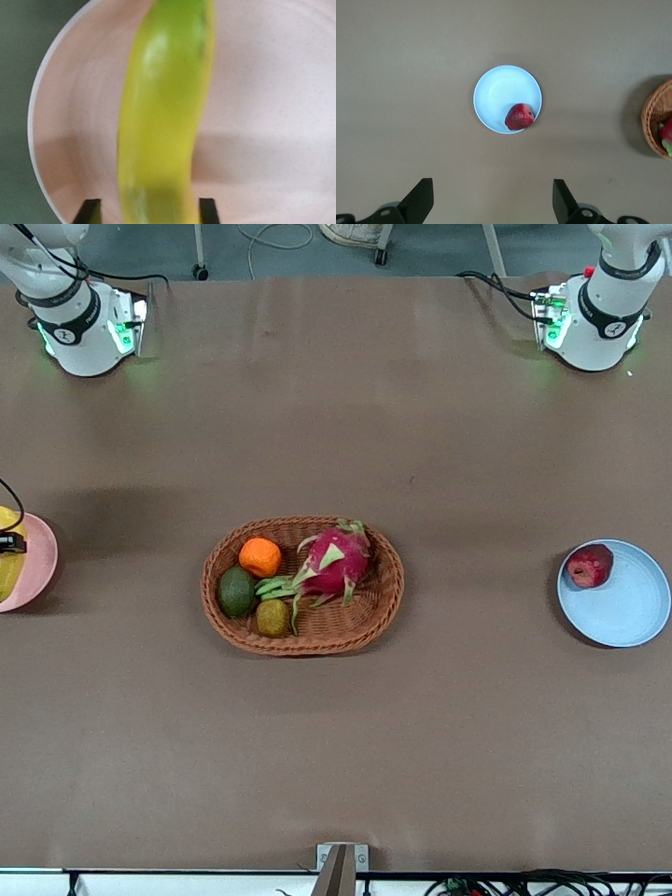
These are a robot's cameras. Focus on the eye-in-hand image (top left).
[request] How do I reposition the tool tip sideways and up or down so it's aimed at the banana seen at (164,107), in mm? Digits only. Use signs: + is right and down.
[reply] (8, -54)
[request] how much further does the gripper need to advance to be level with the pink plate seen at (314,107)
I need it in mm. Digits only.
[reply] 19
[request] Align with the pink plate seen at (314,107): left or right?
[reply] right
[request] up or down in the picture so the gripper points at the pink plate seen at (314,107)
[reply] up
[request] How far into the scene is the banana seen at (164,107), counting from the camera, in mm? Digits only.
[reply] 148
